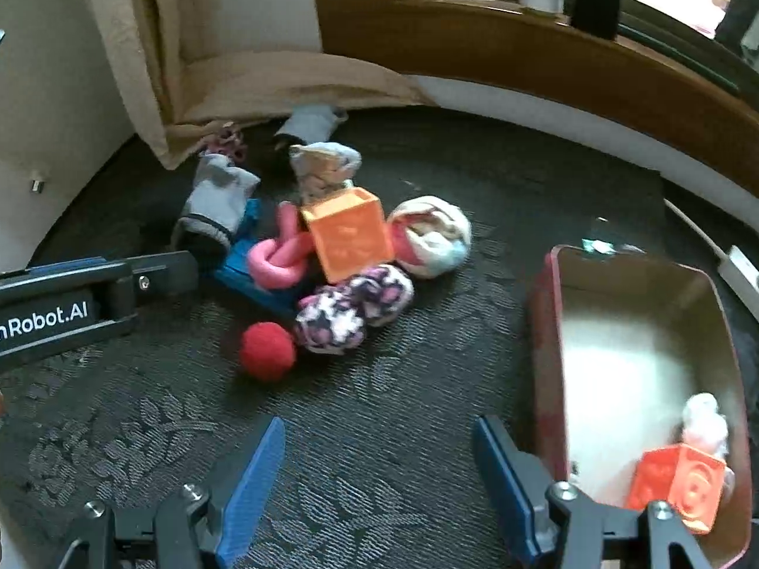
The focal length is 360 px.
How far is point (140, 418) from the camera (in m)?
0.251
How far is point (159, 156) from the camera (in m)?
0.385
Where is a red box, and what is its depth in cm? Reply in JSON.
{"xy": [543, 349], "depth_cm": 22.9}
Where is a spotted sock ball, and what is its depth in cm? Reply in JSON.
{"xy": [352, 308], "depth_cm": 24.9}
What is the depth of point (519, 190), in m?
0.339
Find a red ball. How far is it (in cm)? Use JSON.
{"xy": [266, 351], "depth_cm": 23.6}
